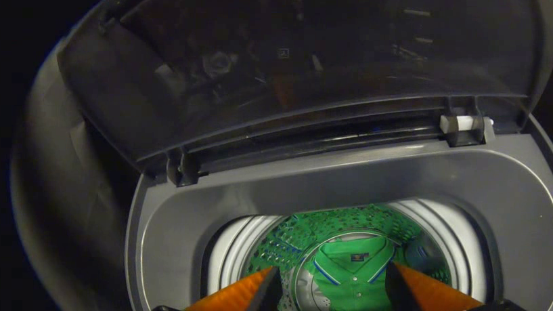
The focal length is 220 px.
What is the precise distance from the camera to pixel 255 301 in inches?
3.71

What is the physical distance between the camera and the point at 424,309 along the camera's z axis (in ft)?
0.192

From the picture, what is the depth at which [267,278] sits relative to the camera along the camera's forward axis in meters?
0.125

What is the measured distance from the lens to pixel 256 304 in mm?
90

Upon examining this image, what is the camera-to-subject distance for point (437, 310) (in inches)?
2.09

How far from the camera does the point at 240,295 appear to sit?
0.330ft

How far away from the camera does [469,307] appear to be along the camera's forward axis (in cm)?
4.4
